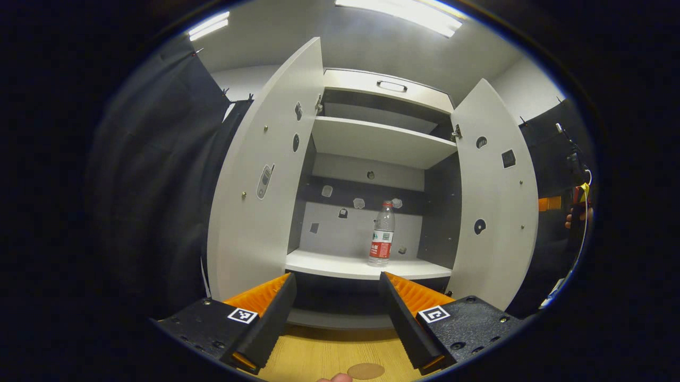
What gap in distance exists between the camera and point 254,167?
0.19 meters

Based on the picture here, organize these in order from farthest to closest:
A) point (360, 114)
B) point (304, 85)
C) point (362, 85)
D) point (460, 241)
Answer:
1. point (360, 114)
2. point (362, 85)
3. point (460, 241)
4. point (304, 85)

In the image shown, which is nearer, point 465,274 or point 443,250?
point 465,274

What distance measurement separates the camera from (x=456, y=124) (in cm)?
43.1

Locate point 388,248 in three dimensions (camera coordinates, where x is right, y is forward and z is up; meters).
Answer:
(0.154, 0.483, -0.189)

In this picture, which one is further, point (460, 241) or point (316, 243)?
point (316, 243)

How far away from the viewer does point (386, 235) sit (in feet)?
1.58

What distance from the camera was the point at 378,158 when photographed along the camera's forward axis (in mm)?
660

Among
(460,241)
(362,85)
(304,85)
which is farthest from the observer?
(362,85)

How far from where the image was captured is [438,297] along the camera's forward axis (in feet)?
0.28

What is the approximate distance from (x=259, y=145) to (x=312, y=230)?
530 millimetres

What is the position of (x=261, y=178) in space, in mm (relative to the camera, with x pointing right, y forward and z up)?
(-104, 213, 24)

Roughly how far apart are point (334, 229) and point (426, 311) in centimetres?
60.8

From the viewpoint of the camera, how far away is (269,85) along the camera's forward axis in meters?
0.17

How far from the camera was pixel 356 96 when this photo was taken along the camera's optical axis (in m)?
0.49

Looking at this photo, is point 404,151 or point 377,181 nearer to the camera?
point 404,151

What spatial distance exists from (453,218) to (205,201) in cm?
115.1

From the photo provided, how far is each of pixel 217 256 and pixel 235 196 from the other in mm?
75

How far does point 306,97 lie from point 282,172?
0.21 meters

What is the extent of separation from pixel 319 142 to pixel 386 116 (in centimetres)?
28.8

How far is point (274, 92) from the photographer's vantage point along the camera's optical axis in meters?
0.18

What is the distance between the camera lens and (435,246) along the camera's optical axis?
515mm

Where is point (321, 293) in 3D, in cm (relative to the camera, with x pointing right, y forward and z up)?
(-6.4, 56.5, -44.8)
